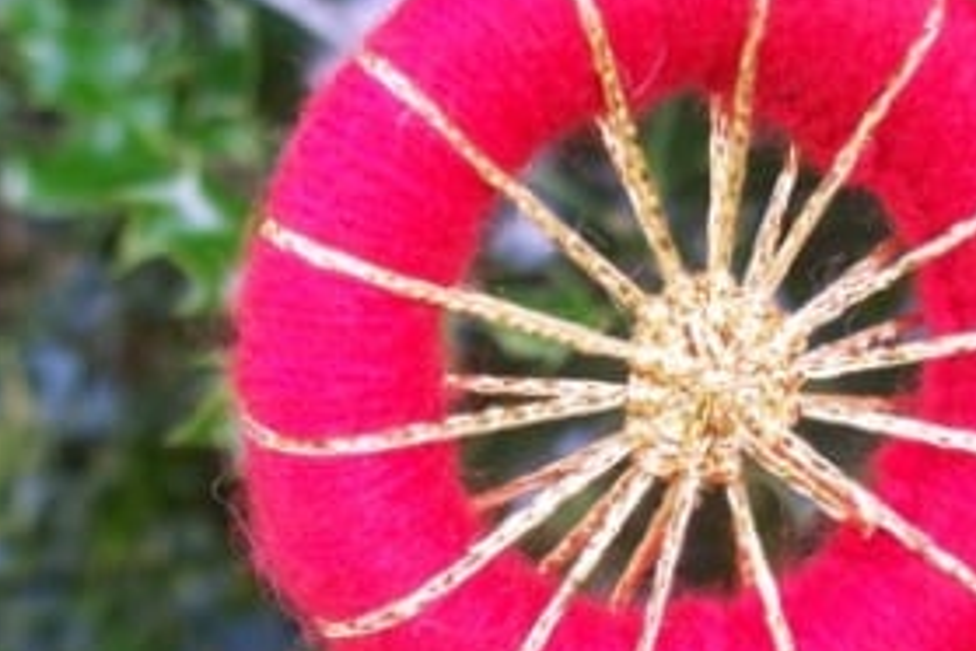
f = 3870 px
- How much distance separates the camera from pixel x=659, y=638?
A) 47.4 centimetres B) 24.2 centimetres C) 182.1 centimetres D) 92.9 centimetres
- B
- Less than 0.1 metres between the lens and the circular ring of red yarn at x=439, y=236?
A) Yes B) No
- B
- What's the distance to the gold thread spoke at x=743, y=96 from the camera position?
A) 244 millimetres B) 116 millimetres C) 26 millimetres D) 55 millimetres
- A
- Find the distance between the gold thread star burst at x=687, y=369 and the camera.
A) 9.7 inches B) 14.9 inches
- A
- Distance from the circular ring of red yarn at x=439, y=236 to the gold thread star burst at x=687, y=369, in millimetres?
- 19 millimetres.
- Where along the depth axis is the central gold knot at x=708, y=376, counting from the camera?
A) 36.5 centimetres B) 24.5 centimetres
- B
